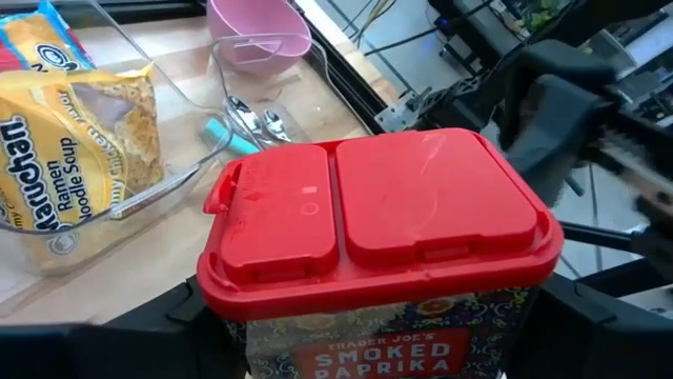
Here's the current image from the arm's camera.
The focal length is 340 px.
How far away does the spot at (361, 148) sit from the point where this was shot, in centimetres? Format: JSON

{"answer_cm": 8.0}

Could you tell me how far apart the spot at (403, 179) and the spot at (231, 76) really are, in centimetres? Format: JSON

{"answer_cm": 46.3}

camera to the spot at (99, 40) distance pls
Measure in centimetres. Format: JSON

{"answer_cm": 38.5}

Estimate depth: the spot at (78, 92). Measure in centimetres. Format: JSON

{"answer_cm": 22.2}

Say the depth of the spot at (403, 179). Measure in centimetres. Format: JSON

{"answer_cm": 7.0}

